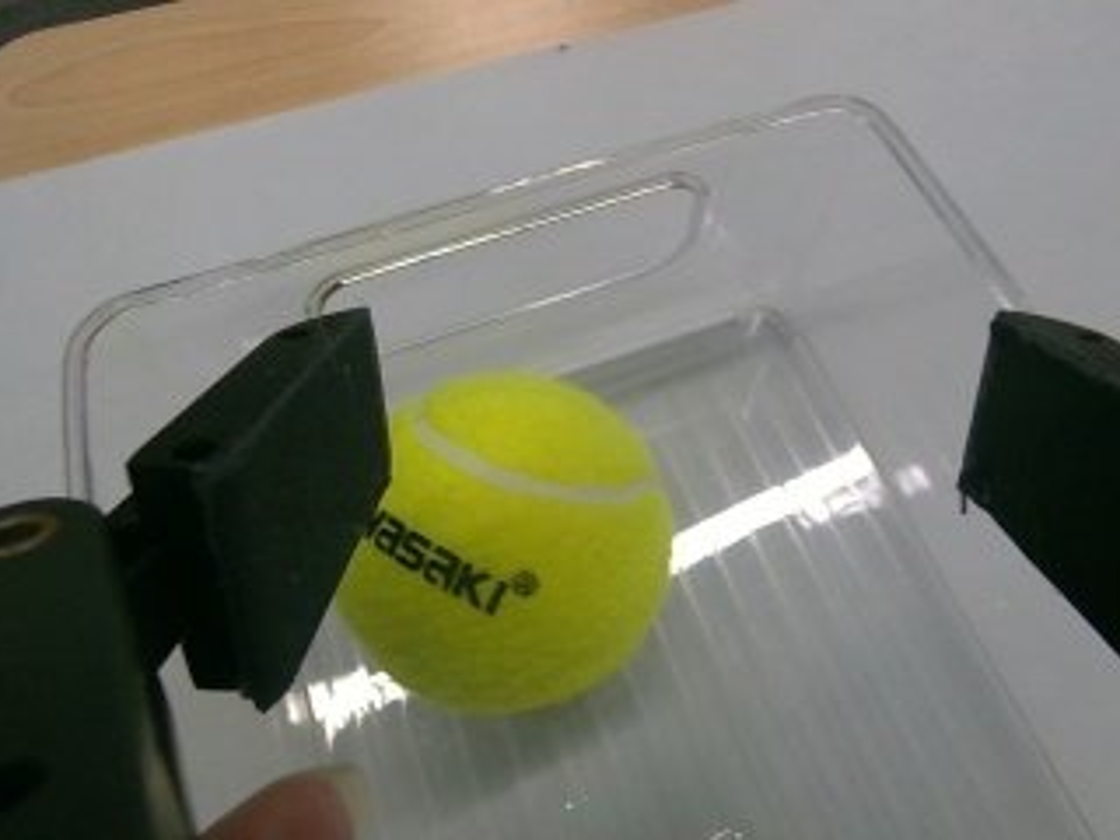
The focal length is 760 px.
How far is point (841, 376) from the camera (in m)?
0.212
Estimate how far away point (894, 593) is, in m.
0.186
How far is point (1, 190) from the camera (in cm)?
23.0
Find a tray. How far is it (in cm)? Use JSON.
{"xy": [740, 271], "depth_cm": 22.6}
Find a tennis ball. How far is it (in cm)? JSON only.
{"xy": [502, 586], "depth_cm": 13.0}
